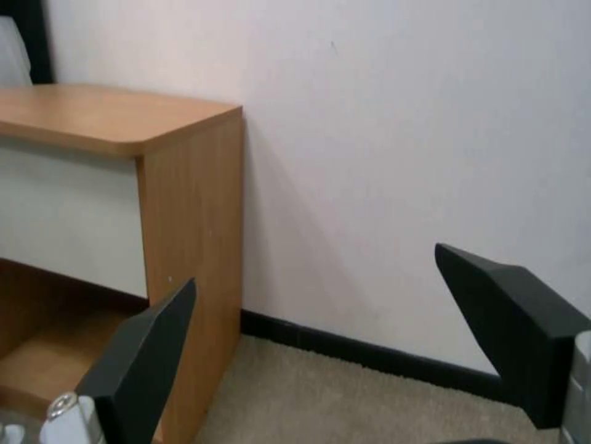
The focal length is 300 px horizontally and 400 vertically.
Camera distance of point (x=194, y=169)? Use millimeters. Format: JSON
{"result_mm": 453}
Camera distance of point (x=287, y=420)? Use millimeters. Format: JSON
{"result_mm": 616}
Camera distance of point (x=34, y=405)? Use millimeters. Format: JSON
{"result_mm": 544}
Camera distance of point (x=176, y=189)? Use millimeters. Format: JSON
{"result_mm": 415}
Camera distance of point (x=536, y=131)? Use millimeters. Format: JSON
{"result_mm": 519}
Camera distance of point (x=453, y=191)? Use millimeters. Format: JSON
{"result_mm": 579}
